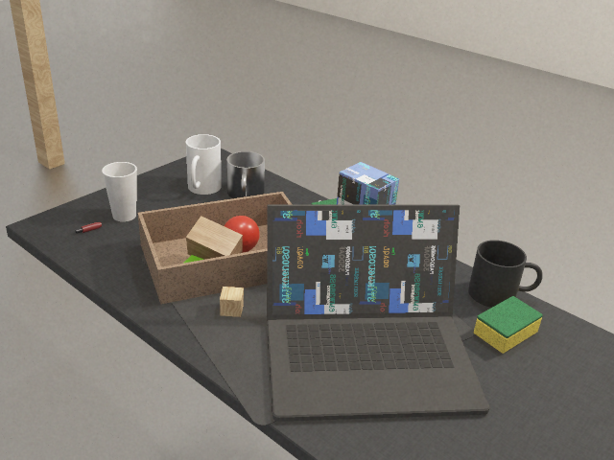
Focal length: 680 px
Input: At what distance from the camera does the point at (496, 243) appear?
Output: approx. 127 centimetres
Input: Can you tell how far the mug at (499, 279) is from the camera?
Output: approx. 121 centimetres
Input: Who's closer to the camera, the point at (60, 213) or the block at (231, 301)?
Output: the block at (231, 301)
